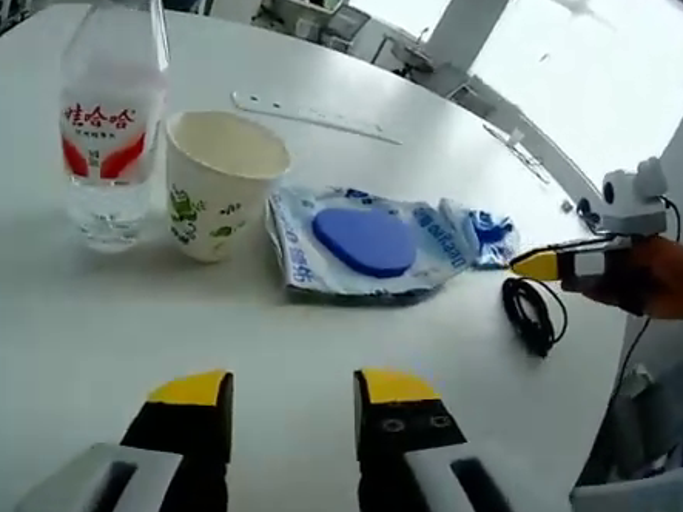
Operator: How far is the point at column 478, row 182 from where the picture was taken? Reply in plain English.
Robot: Approximately 61.5 cm.
Operator: I'd like the distance from the camera to the point at column 538, row 366. Reply in plain English.
Robot: 31.1 cm from the camera.
Operator: 500 cm: is the point at column 508, row 113 farther than that from the camera? Yes or no?
Robot: no
Operator: Let me know how far beyond the point at column 481, row 321 the point at column 475, row 23 sits along the viewing direction. Reply in plain English.
Robot: Approximately 191.9 cm.
